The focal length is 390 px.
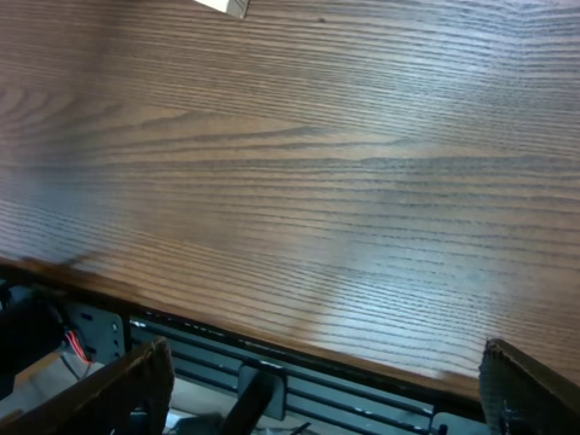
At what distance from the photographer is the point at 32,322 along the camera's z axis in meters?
0.412

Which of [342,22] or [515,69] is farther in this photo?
[342,22]

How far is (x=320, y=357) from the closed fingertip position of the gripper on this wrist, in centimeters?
28.4

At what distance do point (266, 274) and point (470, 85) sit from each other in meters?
0.226

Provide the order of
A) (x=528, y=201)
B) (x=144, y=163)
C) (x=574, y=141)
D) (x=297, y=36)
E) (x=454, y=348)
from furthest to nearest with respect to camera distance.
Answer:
1. (x=144, y=163)
2. (x=454, y=348)
3. (x=297, y=36)
4. (x=528, y=201)
5. (x=574, y=141)

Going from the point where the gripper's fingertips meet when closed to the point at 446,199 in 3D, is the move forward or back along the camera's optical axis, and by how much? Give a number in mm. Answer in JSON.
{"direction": "forward", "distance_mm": 183}

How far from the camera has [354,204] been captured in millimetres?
306

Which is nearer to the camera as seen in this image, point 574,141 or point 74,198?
point 574,141

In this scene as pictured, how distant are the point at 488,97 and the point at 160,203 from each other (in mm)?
292

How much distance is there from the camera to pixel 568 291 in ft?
0.862

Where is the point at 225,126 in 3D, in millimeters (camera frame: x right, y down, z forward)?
(-53, -75, 329)

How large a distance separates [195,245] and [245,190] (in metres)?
0.081

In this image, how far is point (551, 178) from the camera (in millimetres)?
247

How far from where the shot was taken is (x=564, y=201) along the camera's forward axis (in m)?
0.248

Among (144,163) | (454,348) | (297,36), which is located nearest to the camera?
(297,36)

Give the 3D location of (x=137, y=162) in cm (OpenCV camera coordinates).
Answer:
(-14.0, -5.1, 37.5)

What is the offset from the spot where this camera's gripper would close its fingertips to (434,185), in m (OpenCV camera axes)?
(0.098, -0.058, 0.184)

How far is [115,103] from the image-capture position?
36.5 centimetres

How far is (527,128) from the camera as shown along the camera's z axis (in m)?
0.244

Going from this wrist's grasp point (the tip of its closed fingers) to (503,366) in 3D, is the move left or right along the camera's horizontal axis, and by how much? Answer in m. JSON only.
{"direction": "right", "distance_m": 0.037}

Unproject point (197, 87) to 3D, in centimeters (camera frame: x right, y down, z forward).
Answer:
(-7.5, -10.7, 32.9)

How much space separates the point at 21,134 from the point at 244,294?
0.283m

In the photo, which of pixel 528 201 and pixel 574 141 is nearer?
pixel 574 141

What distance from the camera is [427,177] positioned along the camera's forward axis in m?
0.279

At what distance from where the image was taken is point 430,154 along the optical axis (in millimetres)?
273

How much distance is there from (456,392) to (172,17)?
0.386 metres

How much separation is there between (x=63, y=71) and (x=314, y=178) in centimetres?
25.8
